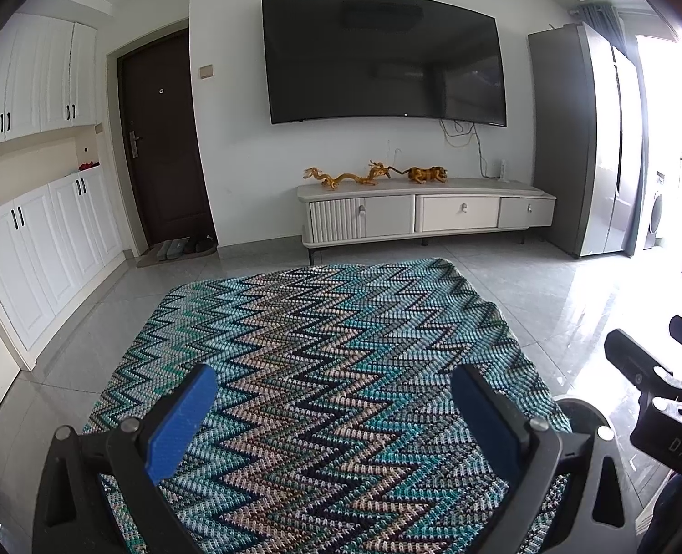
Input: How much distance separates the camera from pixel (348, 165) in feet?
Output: 5.3
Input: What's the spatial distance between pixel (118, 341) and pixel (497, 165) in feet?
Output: 8.9
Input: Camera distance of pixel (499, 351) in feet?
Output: 1.0
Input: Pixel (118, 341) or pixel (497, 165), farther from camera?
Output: pixel (497, 165)
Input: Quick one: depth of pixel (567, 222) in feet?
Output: 5.0
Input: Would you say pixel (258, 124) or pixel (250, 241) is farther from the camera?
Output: pixel (250, 241)
